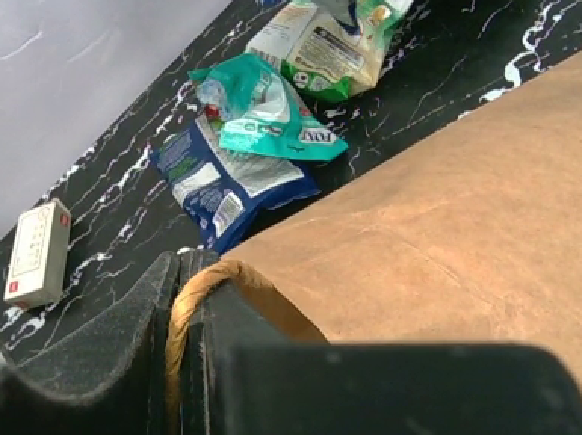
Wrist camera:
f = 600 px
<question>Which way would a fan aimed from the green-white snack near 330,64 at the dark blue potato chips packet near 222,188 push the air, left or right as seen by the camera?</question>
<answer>left</answer>
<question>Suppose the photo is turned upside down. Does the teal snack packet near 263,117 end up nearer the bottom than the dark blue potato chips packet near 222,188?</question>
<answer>yes</answer>
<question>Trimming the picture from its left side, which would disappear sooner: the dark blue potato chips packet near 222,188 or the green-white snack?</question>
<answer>the dark blue potato chips packet</answer>
